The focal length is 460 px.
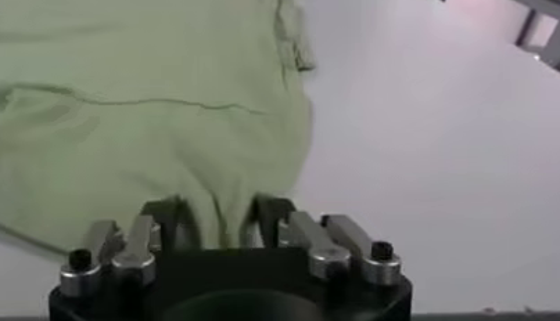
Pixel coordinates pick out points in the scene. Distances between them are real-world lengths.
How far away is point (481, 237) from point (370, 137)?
9.0 centimetres

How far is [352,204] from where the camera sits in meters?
0.244

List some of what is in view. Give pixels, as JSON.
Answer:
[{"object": "shirt", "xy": [103, 46]}]

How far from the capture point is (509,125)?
37.3 cm

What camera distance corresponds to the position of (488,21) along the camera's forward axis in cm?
254.5

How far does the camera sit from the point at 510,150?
0.337m

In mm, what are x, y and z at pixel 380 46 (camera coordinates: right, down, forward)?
(97, -112, 458)

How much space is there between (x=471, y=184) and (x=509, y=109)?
0.146m

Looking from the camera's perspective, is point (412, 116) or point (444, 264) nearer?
point (444, 264)

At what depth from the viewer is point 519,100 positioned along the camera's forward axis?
1.381ft

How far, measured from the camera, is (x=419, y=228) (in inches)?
9.45

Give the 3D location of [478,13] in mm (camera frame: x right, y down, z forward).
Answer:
(1042, -781, 2502)

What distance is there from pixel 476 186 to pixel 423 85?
0.138 metres

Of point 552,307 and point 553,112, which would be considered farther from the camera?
point 553,112

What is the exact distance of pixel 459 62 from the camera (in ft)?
1.546

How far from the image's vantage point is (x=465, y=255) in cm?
23.2

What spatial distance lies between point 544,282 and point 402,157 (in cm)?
9.9

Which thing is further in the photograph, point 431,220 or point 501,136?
point 501,136
